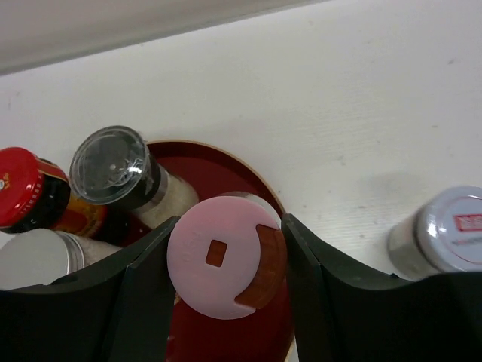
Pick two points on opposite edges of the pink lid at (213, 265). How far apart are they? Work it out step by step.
Physical size ≈ 4.4 cm
Endpoints: (201, 313), (233, 197)
Size in the image = √((233 − 201)² + (313 − 197)²) = 120 px
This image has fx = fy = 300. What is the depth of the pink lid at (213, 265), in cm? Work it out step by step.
Depth = focal length × physical size / size in the image = 300 × 4.4 / 120 = 11.0 cm
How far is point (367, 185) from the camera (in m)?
0.311
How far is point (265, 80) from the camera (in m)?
0.382
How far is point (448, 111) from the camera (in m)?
0.324
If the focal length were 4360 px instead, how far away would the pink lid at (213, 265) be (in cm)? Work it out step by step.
Depth = focal length × physical size / size in the image = 4360 × 4.4 / 120 = 159.9 cm
